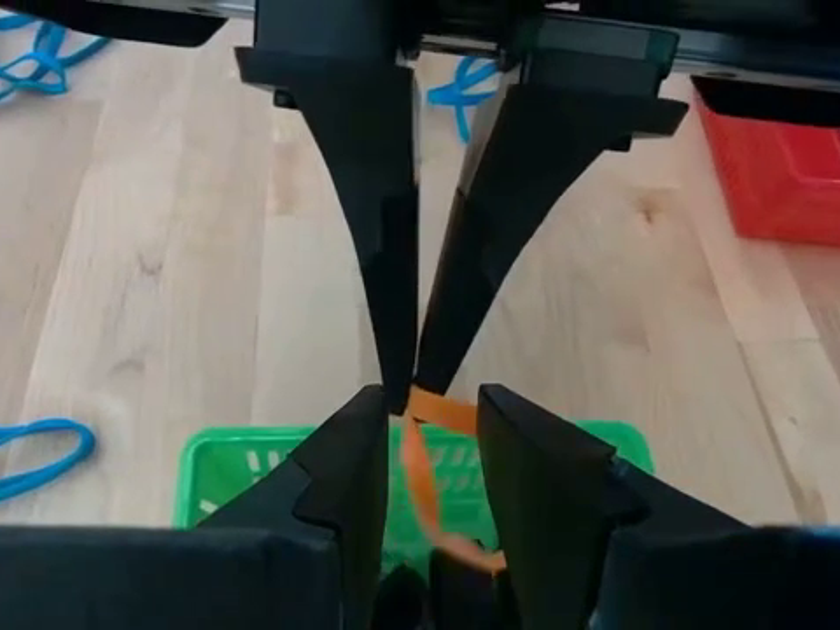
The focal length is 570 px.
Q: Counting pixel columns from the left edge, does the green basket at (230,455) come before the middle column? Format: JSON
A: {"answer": "yes"}
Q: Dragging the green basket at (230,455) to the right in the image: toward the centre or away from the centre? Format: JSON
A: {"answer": "toward the centre"}
